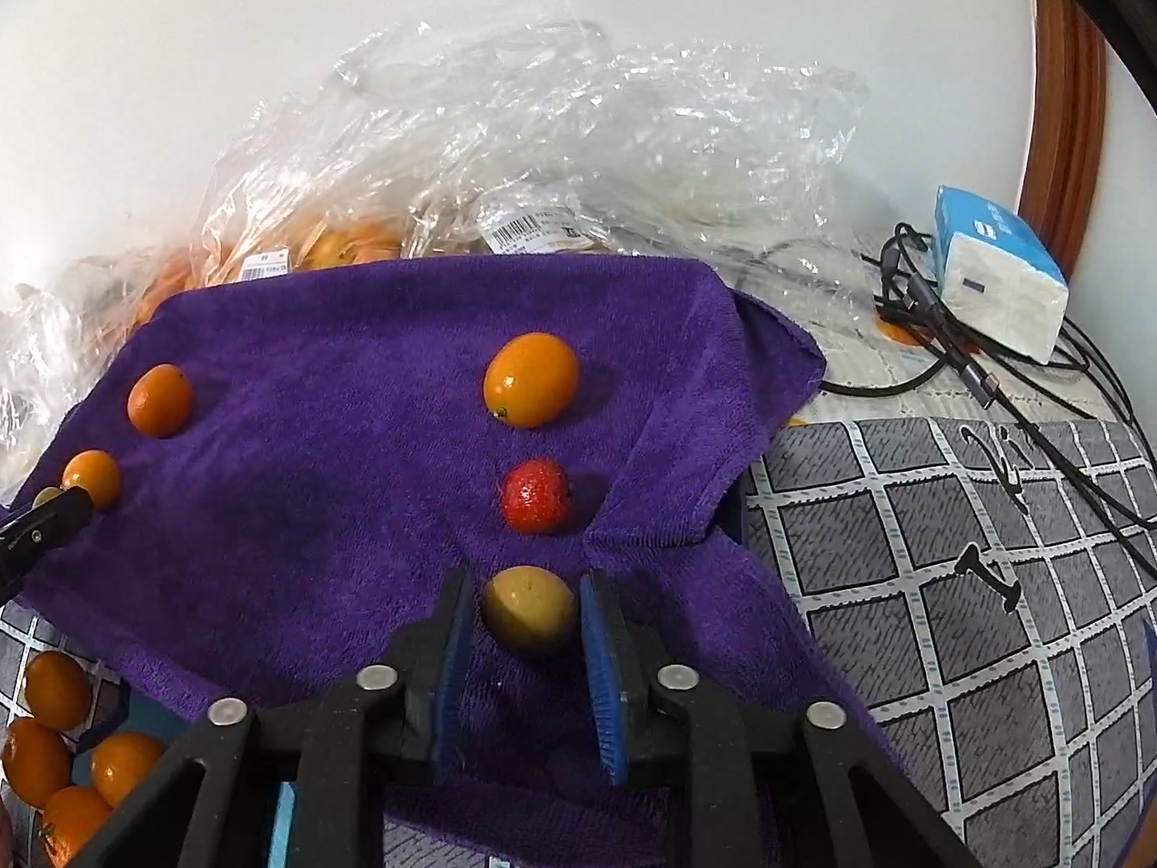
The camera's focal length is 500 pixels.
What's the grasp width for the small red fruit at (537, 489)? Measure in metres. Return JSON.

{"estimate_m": 0.020}

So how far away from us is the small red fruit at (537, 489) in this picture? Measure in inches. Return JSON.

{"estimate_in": 5.5}

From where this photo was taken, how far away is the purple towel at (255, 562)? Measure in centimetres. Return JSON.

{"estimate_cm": 15.8}

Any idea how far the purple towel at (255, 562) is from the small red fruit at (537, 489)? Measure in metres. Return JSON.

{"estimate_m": 0.107}

